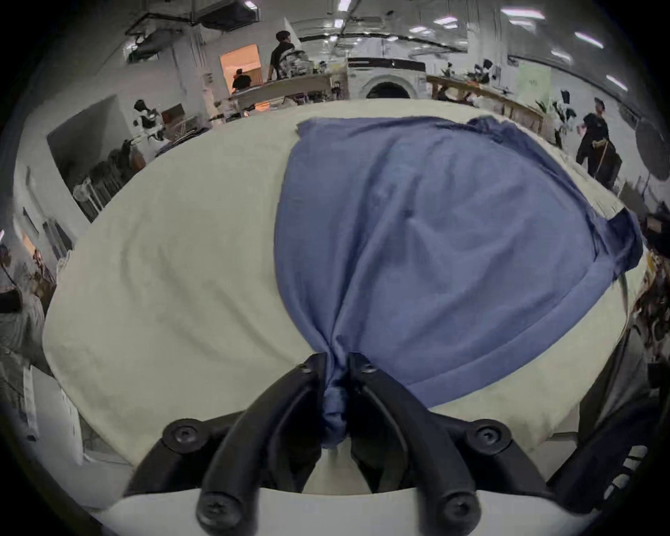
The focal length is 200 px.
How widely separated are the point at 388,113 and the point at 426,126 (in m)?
0.177

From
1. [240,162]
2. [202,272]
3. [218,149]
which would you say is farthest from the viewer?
[218,149]

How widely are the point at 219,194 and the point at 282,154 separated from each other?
116mm

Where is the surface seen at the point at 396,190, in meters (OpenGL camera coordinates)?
(0.062, 0.079, -0.184)

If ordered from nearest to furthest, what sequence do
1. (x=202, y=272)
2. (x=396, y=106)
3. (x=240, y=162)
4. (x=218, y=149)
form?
(x=202, y=272), (x=240, y=162), (x=218, y=149), (x=396, y=106)

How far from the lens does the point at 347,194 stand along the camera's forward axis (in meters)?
0.185

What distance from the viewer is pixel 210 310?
0.143m

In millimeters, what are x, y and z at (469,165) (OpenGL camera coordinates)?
(193, 148, -217)

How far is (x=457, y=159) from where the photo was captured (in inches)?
8.94

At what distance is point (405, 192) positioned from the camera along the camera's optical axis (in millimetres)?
180

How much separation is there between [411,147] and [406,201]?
0.146 m

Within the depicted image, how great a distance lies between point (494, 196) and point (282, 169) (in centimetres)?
26.6

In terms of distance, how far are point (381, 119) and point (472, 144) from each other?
187 mm

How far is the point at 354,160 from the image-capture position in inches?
8.69

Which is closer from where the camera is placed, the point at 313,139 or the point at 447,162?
the point at 447,162

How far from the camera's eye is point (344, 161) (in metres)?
0.222

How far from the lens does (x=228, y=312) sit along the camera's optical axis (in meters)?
0.142

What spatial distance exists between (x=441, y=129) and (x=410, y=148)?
17.1 centimetres

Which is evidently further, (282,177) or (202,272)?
(282,177)

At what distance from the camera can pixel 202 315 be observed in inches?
5.55

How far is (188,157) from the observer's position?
14.80 inches

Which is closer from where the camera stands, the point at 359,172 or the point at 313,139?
the point at 359,172

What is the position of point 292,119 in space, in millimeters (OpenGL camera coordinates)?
(-122, 424, -453)
